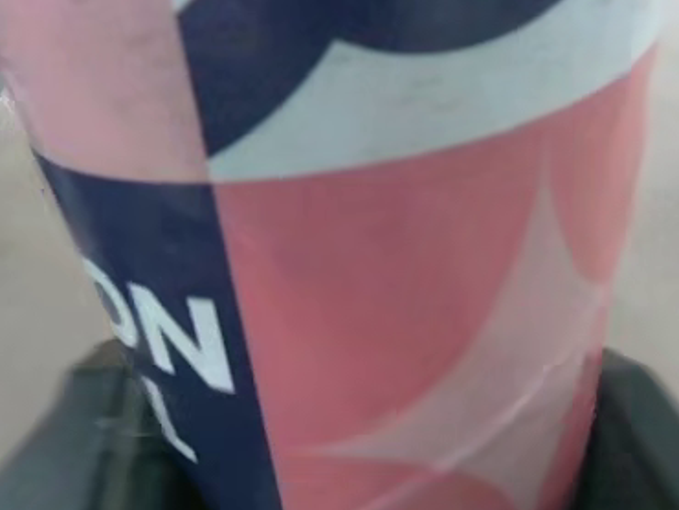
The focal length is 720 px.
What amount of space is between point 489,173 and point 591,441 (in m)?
0.03

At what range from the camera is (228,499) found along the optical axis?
0.199 feet

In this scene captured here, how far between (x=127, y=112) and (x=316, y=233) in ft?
0.06

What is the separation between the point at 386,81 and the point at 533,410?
2.8cm

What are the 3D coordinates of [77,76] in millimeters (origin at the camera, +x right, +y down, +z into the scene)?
(-19, -13, 52)

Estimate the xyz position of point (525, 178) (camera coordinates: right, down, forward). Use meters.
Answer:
(0.014, -0.006, 0.057)

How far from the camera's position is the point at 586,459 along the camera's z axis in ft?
0.23

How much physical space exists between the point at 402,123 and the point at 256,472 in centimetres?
3.0

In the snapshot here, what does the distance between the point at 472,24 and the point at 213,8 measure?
17 mm

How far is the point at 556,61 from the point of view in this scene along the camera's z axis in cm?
5.3

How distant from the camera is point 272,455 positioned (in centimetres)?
5.6

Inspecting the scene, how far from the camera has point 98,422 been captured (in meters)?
0.06

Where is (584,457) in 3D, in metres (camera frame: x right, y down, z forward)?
(0.023, 0.019, 0.068)

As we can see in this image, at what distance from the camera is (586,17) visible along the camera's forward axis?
5.3 cm

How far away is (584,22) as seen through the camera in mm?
53

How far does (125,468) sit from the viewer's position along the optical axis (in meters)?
0.06

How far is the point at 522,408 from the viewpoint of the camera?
0.06 meters
